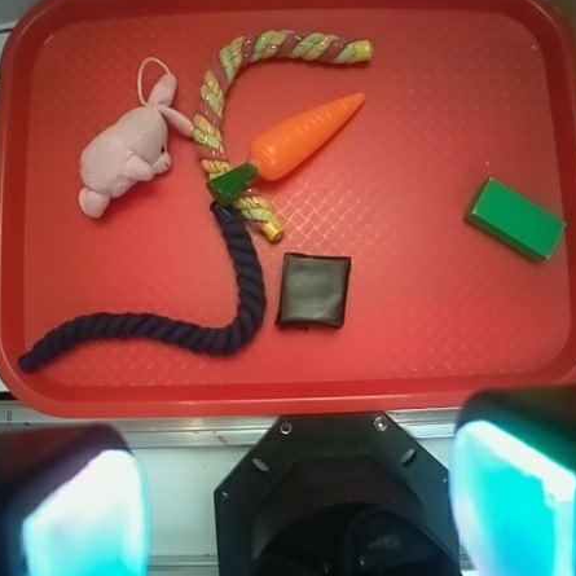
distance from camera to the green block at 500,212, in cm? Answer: 29.9cm, roughly.
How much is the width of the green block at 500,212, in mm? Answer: About 35mm across.
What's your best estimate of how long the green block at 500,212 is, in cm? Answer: Maybe 6.7cm.
